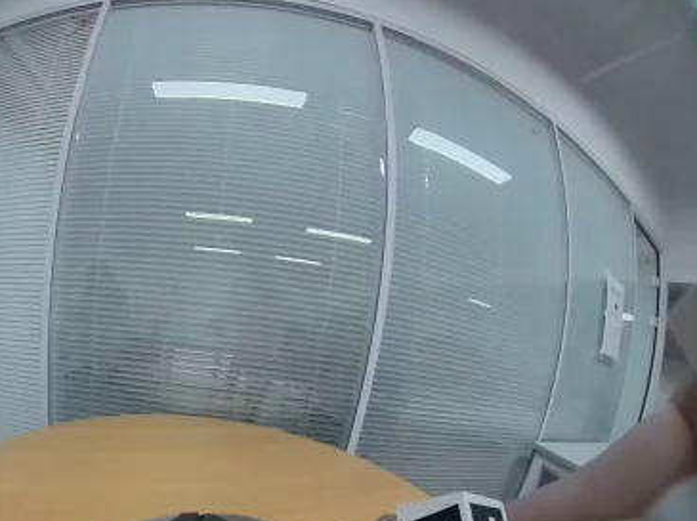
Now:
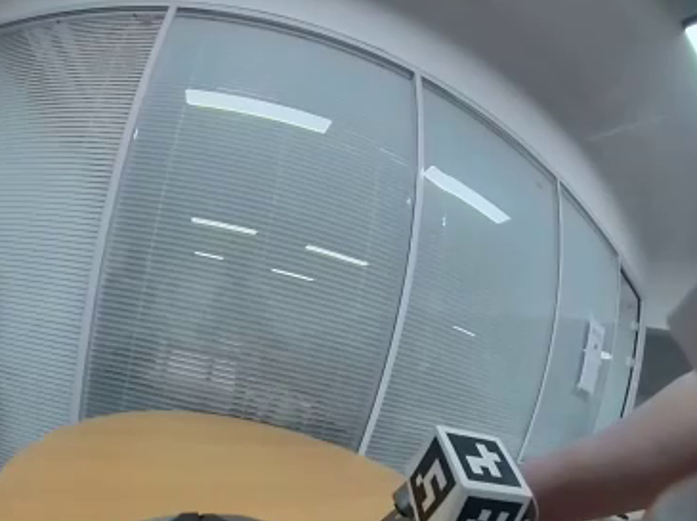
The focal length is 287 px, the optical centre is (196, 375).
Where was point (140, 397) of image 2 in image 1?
[109, 402]
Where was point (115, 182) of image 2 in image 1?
[65, 186]
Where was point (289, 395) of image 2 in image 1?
[264, 388]
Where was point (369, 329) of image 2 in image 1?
[351, 308]
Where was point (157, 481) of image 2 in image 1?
[76, 493]
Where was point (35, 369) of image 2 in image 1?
[9, 381]
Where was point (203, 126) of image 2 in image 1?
[148, 118]
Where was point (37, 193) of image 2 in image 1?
out of view
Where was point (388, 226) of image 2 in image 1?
[362, 191]
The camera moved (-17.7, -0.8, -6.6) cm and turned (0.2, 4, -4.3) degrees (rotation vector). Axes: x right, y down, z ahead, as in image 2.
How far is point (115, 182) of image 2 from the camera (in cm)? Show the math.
In image 1: (65, 186)
Lens distortion: too large to triangulate
Depth by eye ≈ 87.9 cm
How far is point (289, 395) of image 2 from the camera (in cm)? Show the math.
In image 1: (264, 388)
Lens distortion: small
Without the rotation = (264, 388) rotated by (-0.2, -4, 4.3) degrees = (242, 393)
Disparity in x = 242 - 289 = -47 px
Pixels from centre = 242 - 196 = 46 px
Depth = (focal length × move right - pixels from centre × move ahead) / disparity = (287 × (-17.7) - 46 × (-6.6)) / (-47) = (-5079.9 - (-303.6)) / (-47) = -4776.3 / (-47) = 101.6 cm
